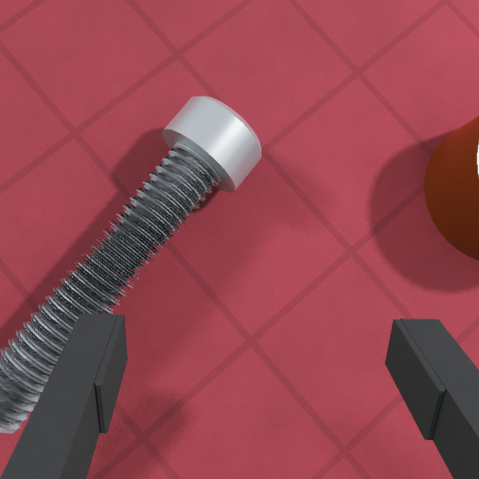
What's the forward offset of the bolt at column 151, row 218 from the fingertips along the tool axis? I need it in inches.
2.0
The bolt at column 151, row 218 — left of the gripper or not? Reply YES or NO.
YES
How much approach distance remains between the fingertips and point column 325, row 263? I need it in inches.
2.7
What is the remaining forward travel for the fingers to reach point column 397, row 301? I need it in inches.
2.4
